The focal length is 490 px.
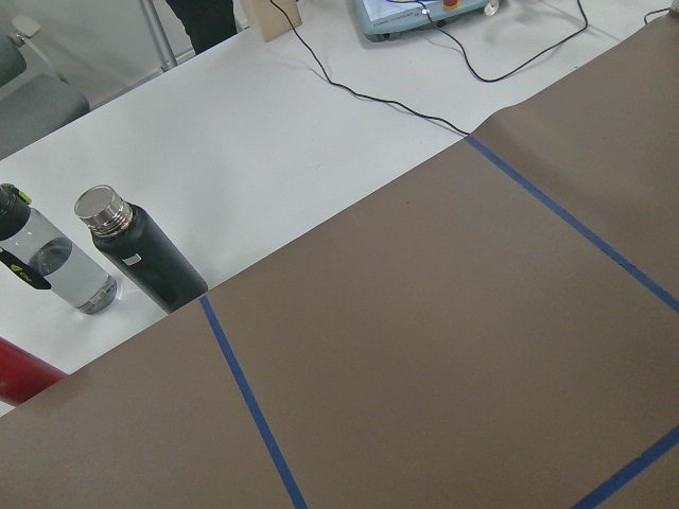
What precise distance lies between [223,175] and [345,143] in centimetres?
22.2

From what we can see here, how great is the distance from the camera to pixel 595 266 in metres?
0.517

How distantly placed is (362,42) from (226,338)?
71.2 centimetres

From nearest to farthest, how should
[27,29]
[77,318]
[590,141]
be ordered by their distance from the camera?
[590,141] < [77,318] < [27,29]

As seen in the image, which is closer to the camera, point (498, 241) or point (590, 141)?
point (498, 241)

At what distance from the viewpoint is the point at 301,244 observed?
0.615 m

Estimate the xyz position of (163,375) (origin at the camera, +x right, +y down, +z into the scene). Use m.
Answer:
(-0.197, 0.133, 0.553)

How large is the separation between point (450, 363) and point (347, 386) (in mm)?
106

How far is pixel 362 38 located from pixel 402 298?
68.1cm

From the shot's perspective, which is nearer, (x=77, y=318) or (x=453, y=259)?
(x=453, y=259)

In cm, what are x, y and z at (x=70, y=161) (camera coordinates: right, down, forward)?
(-53.6, -19.0, 97.9)

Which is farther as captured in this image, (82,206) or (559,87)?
(559,87)

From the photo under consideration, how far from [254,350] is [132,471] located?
16.9 centimetres

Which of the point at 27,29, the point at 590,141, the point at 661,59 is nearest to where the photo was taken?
the point at 590,141

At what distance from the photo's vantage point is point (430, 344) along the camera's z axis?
1.668ft

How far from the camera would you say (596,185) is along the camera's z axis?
57.2 cm

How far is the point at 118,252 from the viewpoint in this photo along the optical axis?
57.2cm

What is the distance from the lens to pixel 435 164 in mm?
642

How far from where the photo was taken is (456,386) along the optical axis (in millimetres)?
479

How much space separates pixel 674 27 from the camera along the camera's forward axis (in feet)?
2.260

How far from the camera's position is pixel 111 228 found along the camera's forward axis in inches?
21.91

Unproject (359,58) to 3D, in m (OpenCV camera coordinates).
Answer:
(0.038, -0.394, 0.978)

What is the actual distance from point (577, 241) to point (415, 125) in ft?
1.280
